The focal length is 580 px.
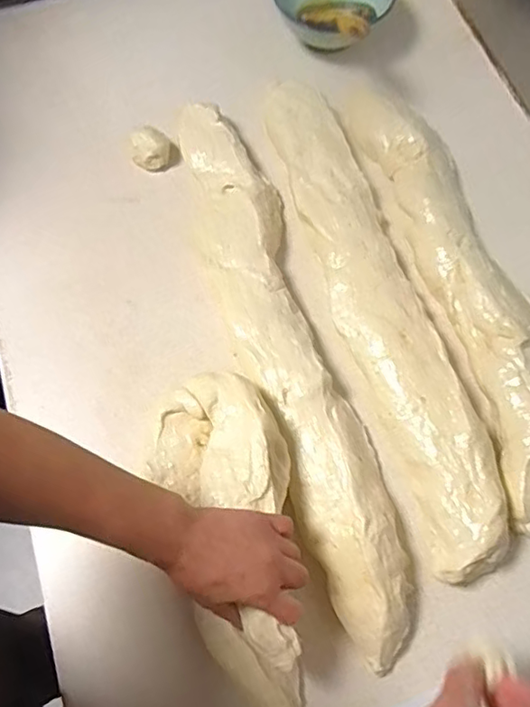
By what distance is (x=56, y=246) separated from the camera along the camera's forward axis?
72.6 cm

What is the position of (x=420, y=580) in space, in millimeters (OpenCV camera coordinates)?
(151, 227, 561)

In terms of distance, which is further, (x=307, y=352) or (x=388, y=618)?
(x=307, y=352)

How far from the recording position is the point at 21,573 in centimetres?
137.3

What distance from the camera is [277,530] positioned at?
0.483 meters

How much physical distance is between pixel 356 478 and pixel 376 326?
172 mm

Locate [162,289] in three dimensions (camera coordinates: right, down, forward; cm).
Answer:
(-12.4, -7.0, 68.6)

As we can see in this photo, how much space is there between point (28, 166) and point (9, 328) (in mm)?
251

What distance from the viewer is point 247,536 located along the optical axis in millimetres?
456

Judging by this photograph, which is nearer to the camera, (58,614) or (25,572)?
(58,614)

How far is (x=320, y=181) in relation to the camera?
728 millimetres

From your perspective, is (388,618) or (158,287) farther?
(158,287)

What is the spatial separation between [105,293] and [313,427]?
11.77 inches

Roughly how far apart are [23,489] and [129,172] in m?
0.528

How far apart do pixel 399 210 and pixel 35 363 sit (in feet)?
1.569

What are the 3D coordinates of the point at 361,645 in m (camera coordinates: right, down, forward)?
(0.088, 0.274, 0.521)

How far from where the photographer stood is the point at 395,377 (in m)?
0.618

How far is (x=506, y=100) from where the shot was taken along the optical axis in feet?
2.642

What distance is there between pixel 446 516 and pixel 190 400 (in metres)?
0.273

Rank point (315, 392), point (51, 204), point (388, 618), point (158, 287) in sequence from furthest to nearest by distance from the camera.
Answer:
point (51, 204) → point (158, 287) → point (315, 392) → point (388, 618)

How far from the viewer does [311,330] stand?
688 millimetres

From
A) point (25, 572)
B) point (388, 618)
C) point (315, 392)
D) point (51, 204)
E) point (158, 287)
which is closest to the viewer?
point (388, 618)

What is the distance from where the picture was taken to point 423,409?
1.967ft
